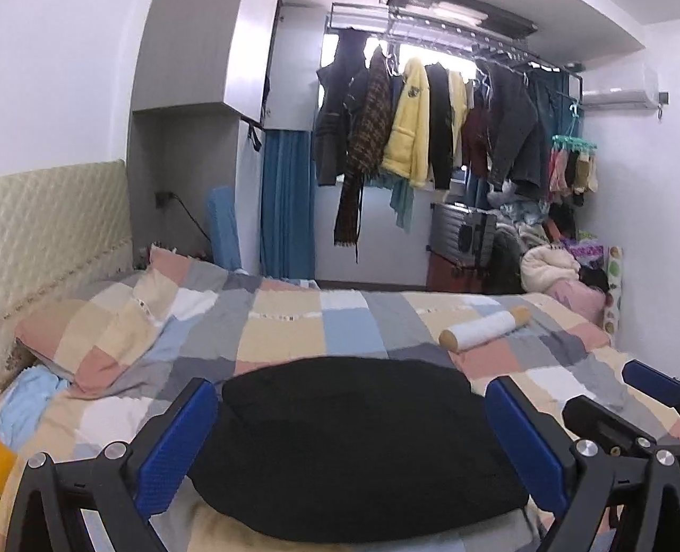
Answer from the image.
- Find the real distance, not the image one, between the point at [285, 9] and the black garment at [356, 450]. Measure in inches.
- ~106.9 inches.
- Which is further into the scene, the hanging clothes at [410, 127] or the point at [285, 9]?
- The point at [285, 9].
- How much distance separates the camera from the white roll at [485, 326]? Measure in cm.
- ~91.1 centimeters.
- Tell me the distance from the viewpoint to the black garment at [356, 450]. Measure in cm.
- ~36.8 centimeters.
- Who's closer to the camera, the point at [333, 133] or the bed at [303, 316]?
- The bed at [303, 316].
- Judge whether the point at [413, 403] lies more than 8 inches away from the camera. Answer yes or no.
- Yes.
